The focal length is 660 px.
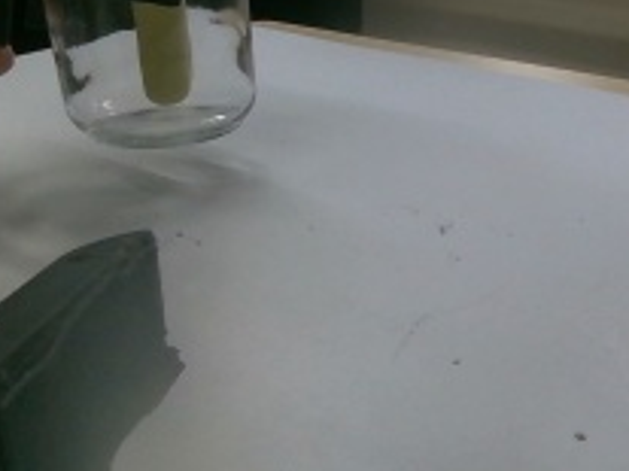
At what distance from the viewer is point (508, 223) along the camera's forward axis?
28.9cm

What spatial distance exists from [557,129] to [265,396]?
10.03 inches

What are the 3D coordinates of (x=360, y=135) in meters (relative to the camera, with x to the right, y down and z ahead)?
(0.028, -0.059, 0.390)

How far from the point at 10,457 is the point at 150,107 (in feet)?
0.805

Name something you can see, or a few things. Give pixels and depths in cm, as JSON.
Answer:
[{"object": "jar", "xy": [217, 59], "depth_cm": 29.4}]

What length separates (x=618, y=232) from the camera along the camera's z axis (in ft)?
0.897

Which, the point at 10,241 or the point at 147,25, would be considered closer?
the point at 147,25

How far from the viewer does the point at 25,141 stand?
0.419 meters

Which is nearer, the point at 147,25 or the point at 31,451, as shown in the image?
the point at 31,451

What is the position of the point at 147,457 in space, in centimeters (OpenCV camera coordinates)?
(-4.6, 6.2, 19.6)

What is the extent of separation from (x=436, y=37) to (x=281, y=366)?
1.571 meters

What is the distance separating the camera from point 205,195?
33.5cm

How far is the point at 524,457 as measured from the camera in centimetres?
17.9

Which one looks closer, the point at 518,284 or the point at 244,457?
the point at 244,457

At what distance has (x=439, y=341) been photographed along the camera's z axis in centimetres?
22.4

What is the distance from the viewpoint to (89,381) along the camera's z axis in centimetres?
7.8

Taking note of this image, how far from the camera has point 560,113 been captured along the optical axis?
398 millimetres

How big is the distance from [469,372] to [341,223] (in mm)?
111
